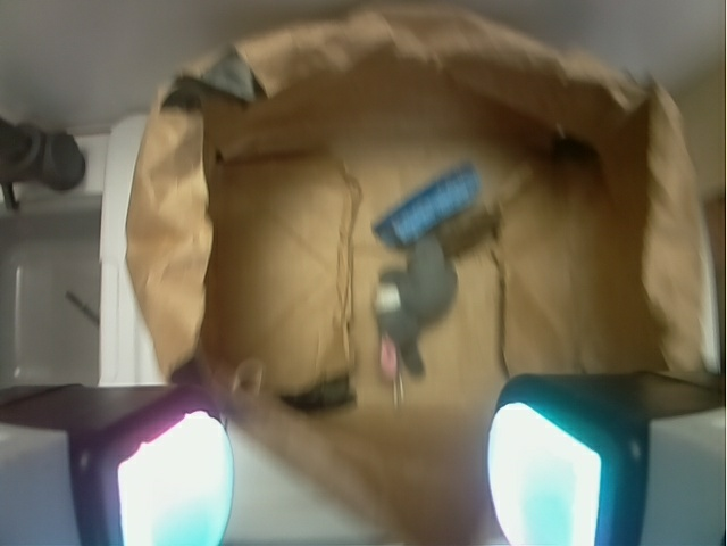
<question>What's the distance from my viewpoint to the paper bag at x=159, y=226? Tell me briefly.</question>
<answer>That's 15.5 centimetres.</answer>
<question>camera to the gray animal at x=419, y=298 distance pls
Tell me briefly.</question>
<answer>22.0 centimetres, roughly.</answer>
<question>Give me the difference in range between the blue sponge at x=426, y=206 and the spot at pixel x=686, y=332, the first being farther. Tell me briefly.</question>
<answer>Depth difference is 9.1 centimetres.</answer>
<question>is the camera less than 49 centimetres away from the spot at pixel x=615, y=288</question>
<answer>Yes.</answer>
